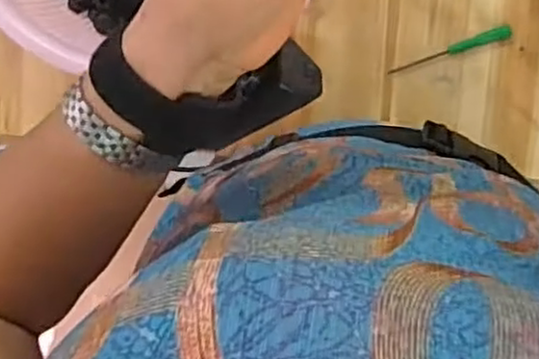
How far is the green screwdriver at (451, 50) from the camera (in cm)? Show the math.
Opposite edges: (387, 71), (511, 29)
Actual span across the line of sight ≈ 10.1 cm
Apparent span = √((511 − 387)² + (71 − 29)²) = 131 px
Focal length ≈ 710 px
Distance from the camera = focal length × actual span ÷ apparent span = 710 × 10.1 ÷ 131 = 54.7 cm
